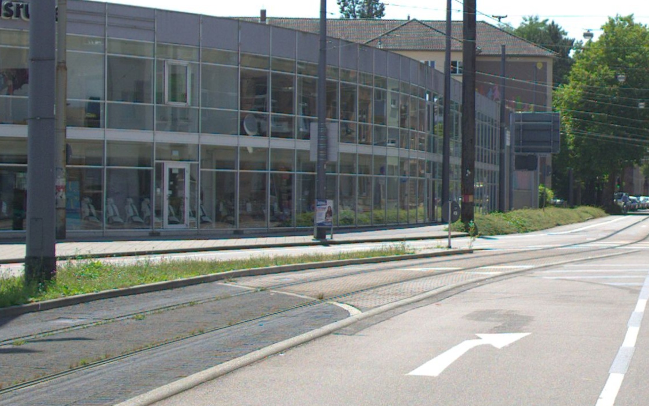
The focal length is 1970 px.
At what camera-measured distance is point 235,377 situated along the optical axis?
50.5ft

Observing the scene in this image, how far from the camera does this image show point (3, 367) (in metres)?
16.6

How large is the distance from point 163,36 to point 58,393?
1896 inches

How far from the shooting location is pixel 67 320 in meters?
22.6

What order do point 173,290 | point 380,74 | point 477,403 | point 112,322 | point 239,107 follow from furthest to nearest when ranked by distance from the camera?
point 380,74 > point 239,107 > point 173,290 > point 112,322 > point 477,403

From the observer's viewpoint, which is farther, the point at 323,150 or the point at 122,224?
the point at 323,150

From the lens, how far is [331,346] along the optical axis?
62.6 ft

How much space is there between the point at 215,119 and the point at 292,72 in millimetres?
7312

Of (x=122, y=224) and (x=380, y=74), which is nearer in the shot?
(x=122, y=224)

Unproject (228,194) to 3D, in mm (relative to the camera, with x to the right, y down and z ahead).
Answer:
(-3265, -285, 67168)

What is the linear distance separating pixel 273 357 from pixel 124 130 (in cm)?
4435

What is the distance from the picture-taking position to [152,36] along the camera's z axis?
2448 inches

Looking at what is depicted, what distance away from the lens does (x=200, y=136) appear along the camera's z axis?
63.9 m

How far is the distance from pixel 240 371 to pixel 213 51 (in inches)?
1934

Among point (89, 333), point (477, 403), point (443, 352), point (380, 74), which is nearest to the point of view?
point (477, 403)

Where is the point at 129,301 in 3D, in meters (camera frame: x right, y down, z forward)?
(-2.55, 1.27, 25.86)

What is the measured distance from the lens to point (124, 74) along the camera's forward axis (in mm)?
61158

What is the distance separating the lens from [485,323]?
2332cm

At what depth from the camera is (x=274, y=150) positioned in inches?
2656

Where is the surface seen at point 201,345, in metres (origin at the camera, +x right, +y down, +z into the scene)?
(-1.20, 1.38, 19.30)

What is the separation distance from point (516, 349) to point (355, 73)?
54.5m

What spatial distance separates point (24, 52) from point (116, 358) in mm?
44973

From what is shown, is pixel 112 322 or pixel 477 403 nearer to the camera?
pixel 477 403
